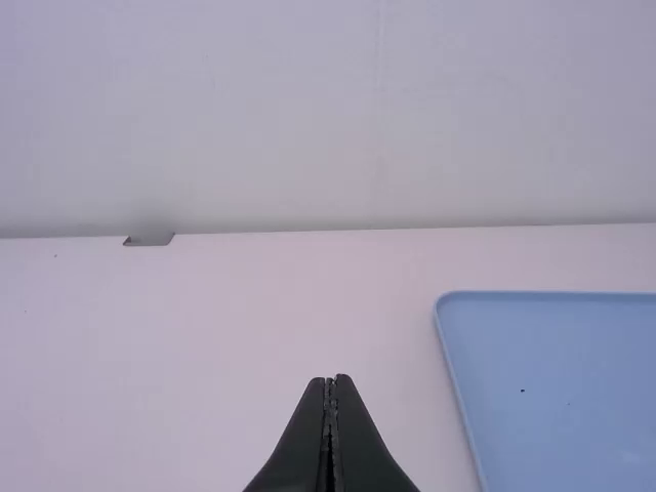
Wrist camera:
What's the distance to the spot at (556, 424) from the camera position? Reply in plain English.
The range from the camera to the spot at (556, 424) is 29.7 centimetres.

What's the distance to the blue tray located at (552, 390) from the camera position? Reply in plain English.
The range from the camera to the blue tray located at (552, 390) is 32.4 centimetres.

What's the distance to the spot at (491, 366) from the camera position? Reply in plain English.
The range from the camera to the spot at (491, 366) is 34.7 centimetres.

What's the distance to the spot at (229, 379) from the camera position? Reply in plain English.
The range from the camera to the spot at (229, 379) is 34.5 centimetres.

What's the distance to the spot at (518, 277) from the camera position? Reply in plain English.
The range from the camera to the spot at (518, 277) is 46.6 centimetres.

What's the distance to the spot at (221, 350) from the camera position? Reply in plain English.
The range from the camera to the spot at (221, 350) is 37.6 centimetres.

